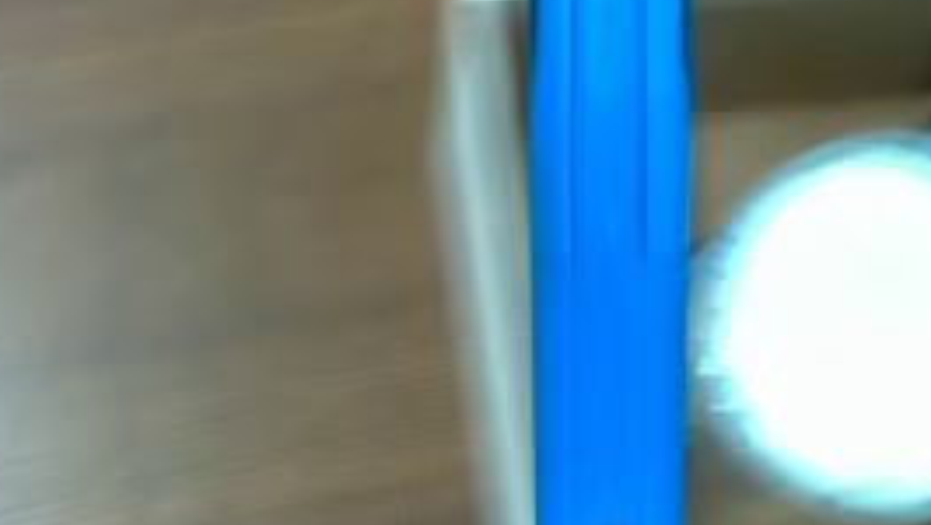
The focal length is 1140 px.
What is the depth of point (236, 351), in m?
0.288
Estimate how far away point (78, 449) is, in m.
0.278
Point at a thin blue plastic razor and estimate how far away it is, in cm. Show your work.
Position in the image: (607, 33)
Edges: (533, 351), (684, 351)
Apparent size = 684 - 533 = 151 px
True size ~ 1.1 cm
Depth = focal length * true size / apparent size = 1140 * 1.1 / 151 = 8.3 cm
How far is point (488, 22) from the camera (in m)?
0.209
